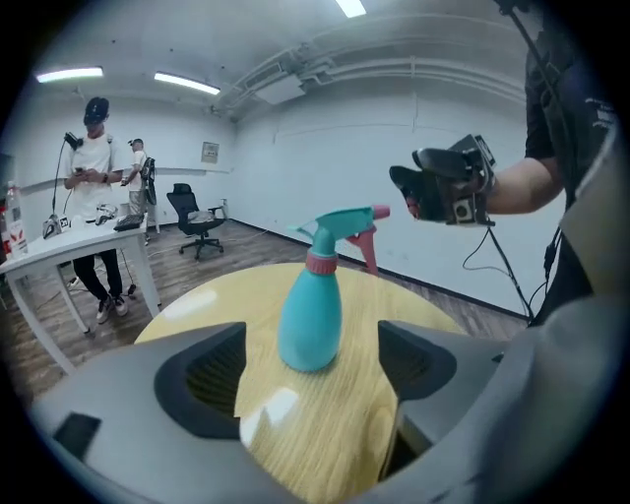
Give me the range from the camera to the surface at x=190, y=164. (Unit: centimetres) About 319.5cm
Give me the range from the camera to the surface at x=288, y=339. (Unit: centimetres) About 17.5cm
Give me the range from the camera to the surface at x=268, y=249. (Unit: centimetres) About 271.2cm
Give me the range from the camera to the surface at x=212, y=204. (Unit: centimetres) About 412.6cm
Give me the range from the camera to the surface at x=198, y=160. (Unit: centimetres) About 332.4cm
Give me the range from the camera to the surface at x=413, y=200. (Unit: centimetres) About 20.6cm
